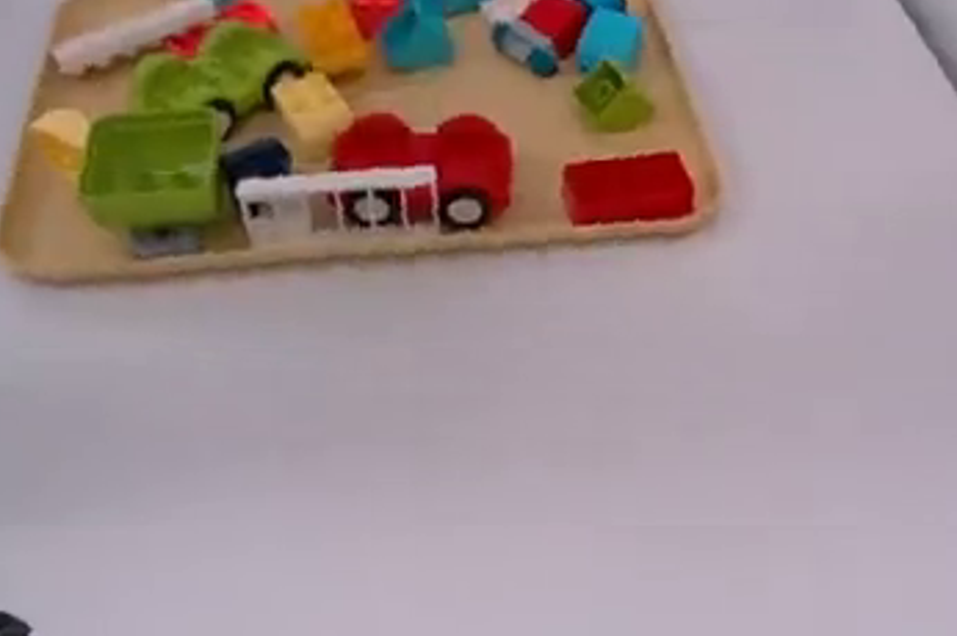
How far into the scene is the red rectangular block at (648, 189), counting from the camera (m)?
Somewhere near 0.569 m.

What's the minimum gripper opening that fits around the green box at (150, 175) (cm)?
roughly 6.5 cm

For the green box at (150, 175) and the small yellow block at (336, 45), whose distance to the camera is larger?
That's the small yellow block.

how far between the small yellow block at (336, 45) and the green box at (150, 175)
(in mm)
Just about 145 mm.

